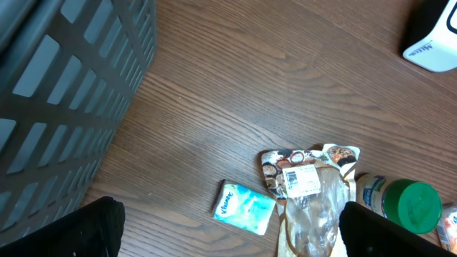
**Question:** Which is the shorter reach from the fingertips, the glossy teal tissue pack or the green-lidded jar? Reply in plain English.
**Answer:** That's the glossy teal tissue pack.

**Question:** Which way and how far, horizontally and vertically, to line the fingers up with the grey basket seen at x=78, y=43? Roughly is fine. Reply in plain English.
**Answer:** Translate 79 millimetres to the left and 60 millimetres up.

**Question:** fingertips to the grey basket, forward component along the tool axis only? Roughly is fine. Reply in plain English.
**Answer:** The grey basket is 59 millimetres ahead.

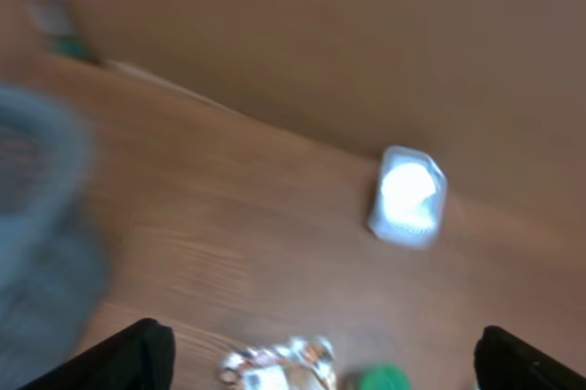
**Question:** Which is the shorter reach from the fingertips, the green-lidded jar or the grey slatted basket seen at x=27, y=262? Reply in plain English.
**Answer:** That's the grey slatted basket.

